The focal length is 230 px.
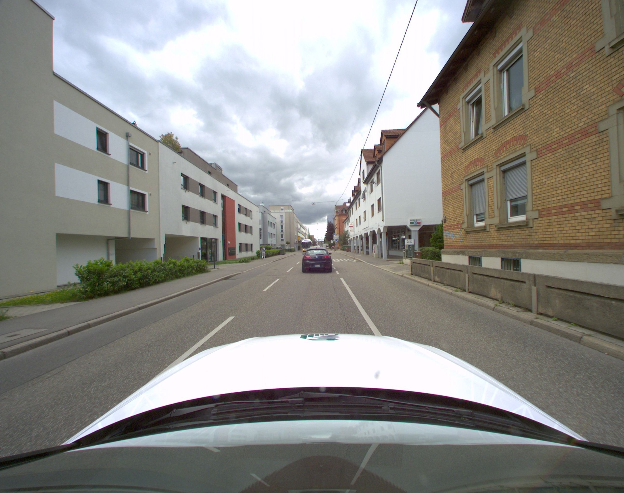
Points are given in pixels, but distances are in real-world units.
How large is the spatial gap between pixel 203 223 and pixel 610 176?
26591 mm

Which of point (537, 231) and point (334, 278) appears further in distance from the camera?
point (334, 278)

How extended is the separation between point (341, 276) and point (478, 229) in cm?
590

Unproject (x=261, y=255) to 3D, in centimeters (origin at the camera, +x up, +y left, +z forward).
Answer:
(-129, 714, 3043)

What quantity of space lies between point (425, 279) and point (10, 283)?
16131mm

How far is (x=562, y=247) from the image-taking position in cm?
582

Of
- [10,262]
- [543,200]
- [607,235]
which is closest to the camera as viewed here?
[607,235]

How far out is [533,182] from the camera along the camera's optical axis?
653 centimetres

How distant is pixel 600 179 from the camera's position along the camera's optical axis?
4980mm

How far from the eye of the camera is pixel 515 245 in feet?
23.7

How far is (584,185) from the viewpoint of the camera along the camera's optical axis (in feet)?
17.4

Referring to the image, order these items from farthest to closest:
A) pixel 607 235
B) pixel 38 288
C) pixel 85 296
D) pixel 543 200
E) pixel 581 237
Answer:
pixel 38 288
pixel 85 296
pixel 543 200
pixel 581 237
pixel 607 235

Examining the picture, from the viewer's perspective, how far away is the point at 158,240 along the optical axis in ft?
56.9

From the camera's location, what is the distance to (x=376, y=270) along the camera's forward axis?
45.4ft

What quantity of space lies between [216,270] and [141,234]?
19.1 feet

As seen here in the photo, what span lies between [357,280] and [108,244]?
15.5 meters

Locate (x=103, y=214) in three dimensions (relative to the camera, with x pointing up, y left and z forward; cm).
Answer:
(166, 1186, 1300)

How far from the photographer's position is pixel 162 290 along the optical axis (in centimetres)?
877

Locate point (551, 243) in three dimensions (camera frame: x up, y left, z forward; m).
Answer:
(0.05, -6.12, 6.08)

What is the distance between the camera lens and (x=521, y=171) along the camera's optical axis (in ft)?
23.5

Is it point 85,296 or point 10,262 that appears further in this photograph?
point 10,262

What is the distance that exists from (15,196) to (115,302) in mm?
7518

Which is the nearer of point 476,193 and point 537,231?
point 537,231
